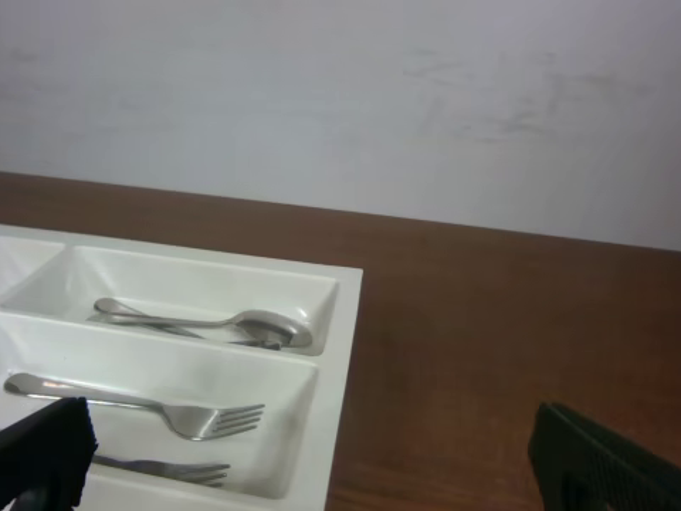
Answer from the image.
alignment offset from the gripper axis to the fork seen at [196, 423] ... left: 74 millimeters and down: 154 millimeters
fingertips to the utensil seen at [203, 474] ... left: 62 millimeters, down: 160 millimeters and forward: 119 millimeters
the fork seen at [196, 423] range from camera ... 299 millimeters
